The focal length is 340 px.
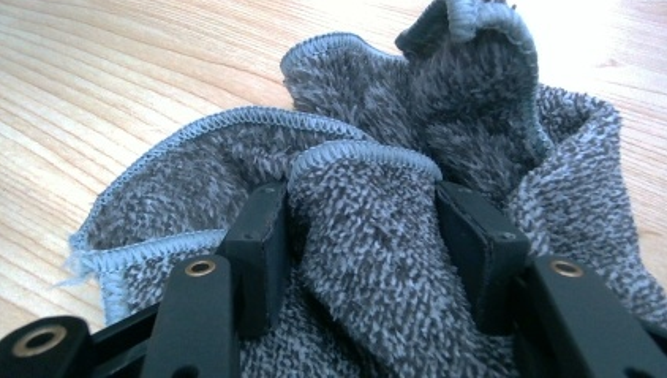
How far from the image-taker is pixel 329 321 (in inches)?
3.07

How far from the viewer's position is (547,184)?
8.8 cm

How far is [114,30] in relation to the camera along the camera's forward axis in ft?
0.552

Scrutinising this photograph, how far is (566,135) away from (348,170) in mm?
68

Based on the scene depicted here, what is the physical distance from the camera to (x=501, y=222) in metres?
0.071

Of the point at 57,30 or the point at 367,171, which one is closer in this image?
the point at 367,171

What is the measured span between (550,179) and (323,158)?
5.9 cm

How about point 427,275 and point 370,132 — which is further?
point 370,132

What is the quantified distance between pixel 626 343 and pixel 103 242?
110 millimetres

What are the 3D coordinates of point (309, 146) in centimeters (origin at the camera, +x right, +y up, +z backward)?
(-0.7, 1.2, -9.9)

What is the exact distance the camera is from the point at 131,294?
80 mm

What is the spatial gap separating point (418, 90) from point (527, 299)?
6.5 centimetres

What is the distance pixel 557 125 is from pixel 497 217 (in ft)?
0.161

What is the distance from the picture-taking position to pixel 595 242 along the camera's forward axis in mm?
83

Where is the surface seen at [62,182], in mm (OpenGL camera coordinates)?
(-97, 2, -121)

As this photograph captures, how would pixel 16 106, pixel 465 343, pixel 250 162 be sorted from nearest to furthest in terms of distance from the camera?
pixel 465 343
pixel 250 162
pixel 16 106

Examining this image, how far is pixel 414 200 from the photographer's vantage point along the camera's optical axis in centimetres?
8.5

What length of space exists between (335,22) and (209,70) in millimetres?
70

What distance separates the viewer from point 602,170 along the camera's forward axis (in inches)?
3.43

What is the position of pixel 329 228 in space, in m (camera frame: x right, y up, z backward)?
(-0.001, -0.009, -0.078)

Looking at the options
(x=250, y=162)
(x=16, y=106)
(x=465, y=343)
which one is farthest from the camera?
(x=16, y=106)

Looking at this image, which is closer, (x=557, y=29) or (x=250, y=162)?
(x=250, y=162)

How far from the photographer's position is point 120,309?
0.079 metres
